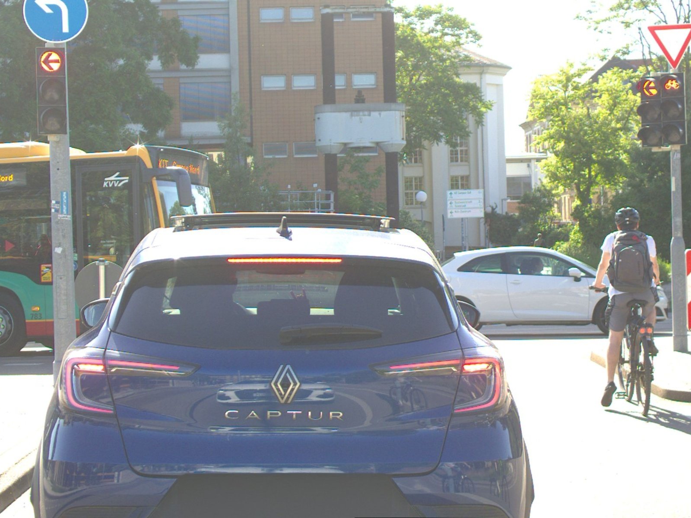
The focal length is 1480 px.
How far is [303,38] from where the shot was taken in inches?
3127

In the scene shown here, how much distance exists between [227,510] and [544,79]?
7529 centimetres

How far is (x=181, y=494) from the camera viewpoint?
4.83m

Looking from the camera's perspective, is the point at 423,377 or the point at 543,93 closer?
the point at 423,377

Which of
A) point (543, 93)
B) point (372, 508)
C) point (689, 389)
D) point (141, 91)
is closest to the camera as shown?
point (372, 508)

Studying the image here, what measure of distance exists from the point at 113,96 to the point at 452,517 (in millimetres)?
49785

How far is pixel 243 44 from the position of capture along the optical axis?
7955cm

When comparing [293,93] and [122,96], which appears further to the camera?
[293,93]

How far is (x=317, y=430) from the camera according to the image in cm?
486

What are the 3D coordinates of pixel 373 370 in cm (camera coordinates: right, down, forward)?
(9, 37, 494)

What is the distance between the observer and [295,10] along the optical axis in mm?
79486

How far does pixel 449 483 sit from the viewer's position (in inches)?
191

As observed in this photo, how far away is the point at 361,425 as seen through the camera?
4865mm

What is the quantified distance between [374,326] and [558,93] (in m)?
75.7

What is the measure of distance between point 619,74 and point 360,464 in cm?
7549

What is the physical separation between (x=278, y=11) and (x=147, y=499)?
76.2m

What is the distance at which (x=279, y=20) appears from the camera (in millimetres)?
79346

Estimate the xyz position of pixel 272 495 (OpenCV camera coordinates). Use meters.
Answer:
(-0.24, 0.77, 4.84)

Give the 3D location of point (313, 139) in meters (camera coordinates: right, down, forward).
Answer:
(-1.73, -6.41, 79.55)

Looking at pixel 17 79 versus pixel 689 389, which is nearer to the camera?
pixel 689 389

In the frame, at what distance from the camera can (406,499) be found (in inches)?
189

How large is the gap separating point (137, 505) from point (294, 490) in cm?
51

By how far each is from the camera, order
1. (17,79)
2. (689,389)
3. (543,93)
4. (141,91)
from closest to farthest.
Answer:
(689,389) < (17,79) < (141,91) < (543,93)
